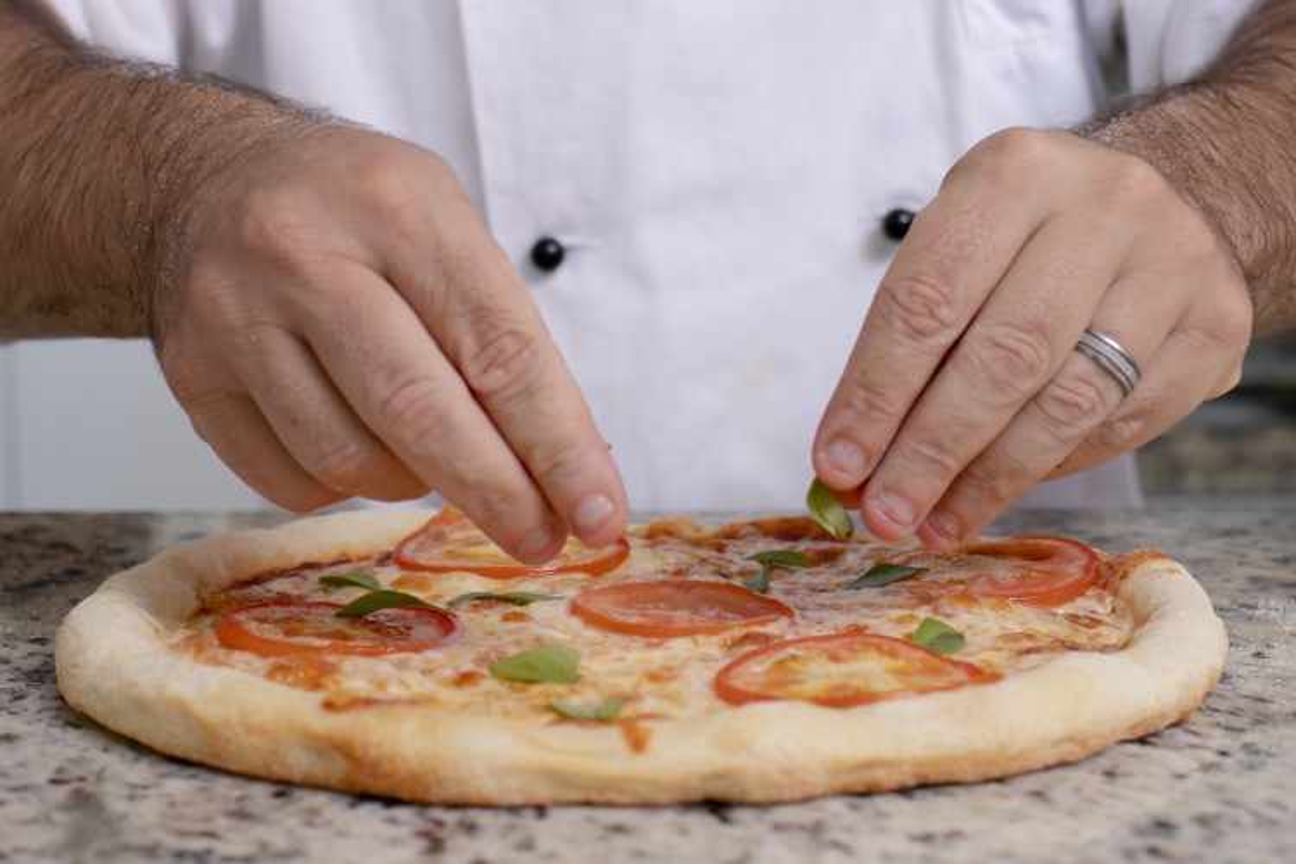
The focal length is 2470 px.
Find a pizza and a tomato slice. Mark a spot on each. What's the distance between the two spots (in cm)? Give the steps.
Pizza: at (635, 655), depth: about 63.6 cm
Tomato slice: at (842, 671), depth: about 60.7 cm
Offset across the image: about 5.1 cm
Depth offset = 63.6 - 60.7 = 2.9 cm
Distance = sqrt(offset across the image^2 + depth offset^2) = sqrt(5.1^2 + 2.9^2) = 5.9 cm
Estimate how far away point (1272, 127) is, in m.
0.766
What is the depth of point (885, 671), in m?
0.607
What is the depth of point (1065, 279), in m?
0.617
